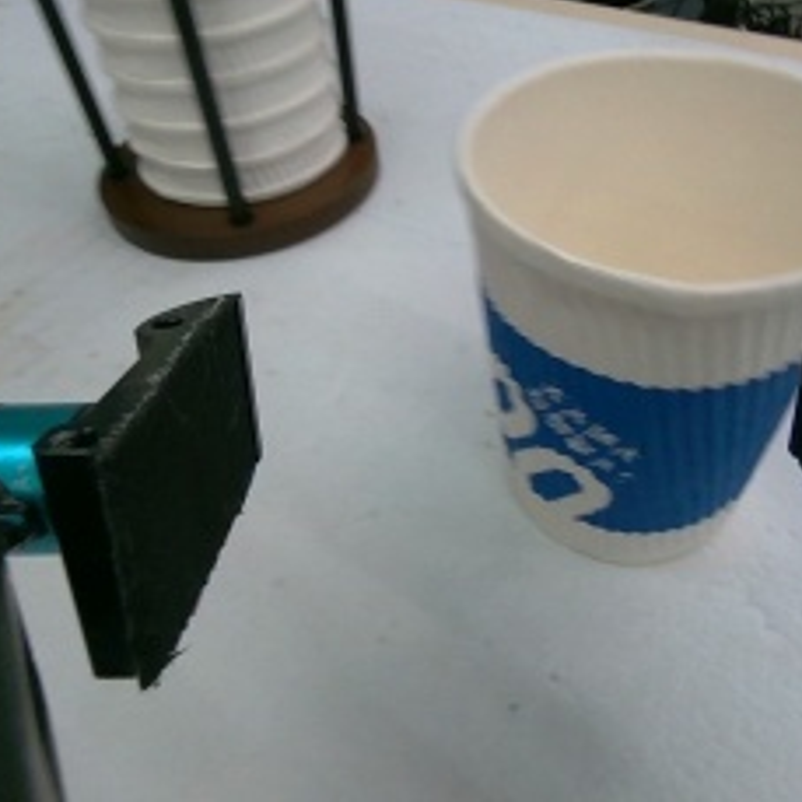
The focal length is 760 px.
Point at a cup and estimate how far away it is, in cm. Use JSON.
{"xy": [684, 187], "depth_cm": 15.9}
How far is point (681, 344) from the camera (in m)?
0.118
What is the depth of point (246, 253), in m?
0.264
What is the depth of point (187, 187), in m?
0.266
